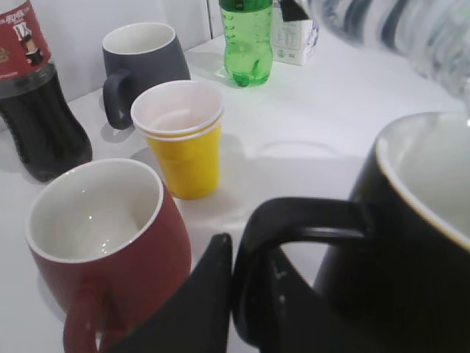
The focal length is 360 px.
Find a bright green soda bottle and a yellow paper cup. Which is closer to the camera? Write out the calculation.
Bright green soda bottle: pixel (249, 40), depth ≈ 40.9 cm
Yellow paper cup: pixel (180, 136), depth ≈ 26.0 cm
Comparison: 26.0 < 40.9
Closer: yellow paper cup
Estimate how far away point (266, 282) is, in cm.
8.8
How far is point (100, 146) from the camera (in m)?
0.380
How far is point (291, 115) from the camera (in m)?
0.397
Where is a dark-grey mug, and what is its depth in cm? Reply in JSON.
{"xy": [140, 62], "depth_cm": 35.0}
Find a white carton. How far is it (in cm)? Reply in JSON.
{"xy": [297, 33], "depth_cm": 44.7}
